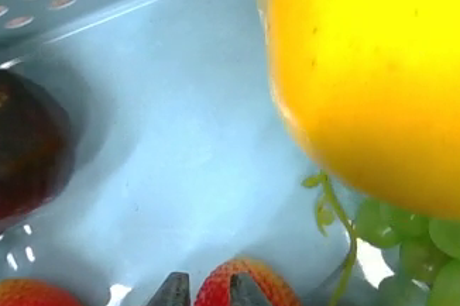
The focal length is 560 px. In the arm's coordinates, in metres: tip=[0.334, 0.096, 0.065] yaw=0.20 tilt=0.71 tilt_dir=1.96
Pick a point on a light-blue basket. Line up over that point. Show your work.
Light-blue basket: at (130, 19)
Going straight down, the gripper lands at: (232, 246)
Gap right in the image ~ -0.033 m
Gap up in the image ~ 0.076 m
Image right, in the arm's axes = (cos(yaw), sin(yaw)) = (cos(0.20), sin(0.20)) = (0.980, 0.199)
Image up, in the arm's axes = (-sin(yaw), cos(yaw)) = (-0.199, 0.980)
Move = gap right * image right + gap up * image up = -0.033 * (0.980, 0.199) + 0.076 * (-0.199, 0.980) = (-0.047, 0.068) m
Goal = tip + move = (0.334, 0.096) + (-0.047, 0.068) = (0.287, 0.164) m
Distance to move = sqrt((-0.047)**2 + 0.068**2) = 0.083 m
Lined up before the move (within 0.02 m)? 0.083 >= 0.02, so no
